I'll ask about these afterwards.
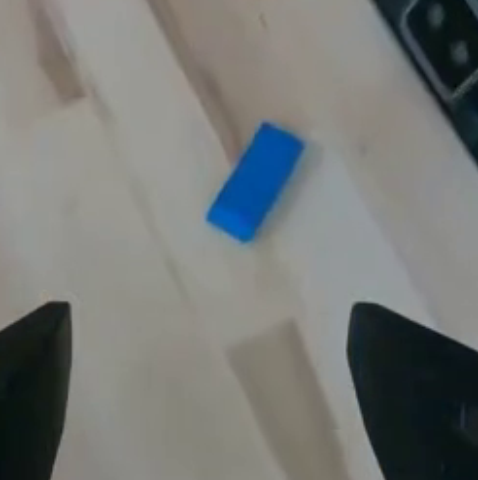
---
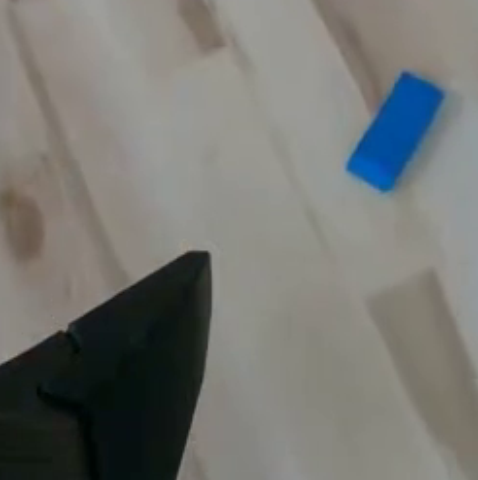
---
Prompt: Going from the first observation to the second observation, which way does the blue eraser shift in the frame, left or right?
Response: Right

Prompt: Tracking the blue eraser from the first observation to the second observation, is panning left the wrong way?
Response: Yes

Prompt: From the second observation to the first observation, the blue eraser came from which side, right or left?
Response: Right

